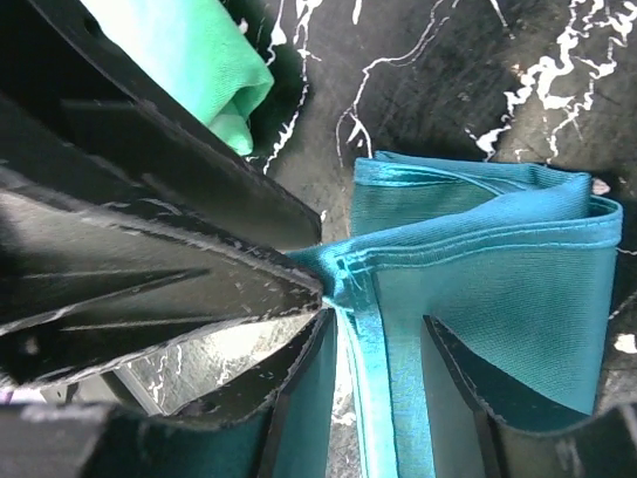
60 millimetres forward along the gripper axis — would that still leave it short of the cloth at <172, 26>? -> yes
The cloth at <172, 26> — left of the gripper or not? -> yes
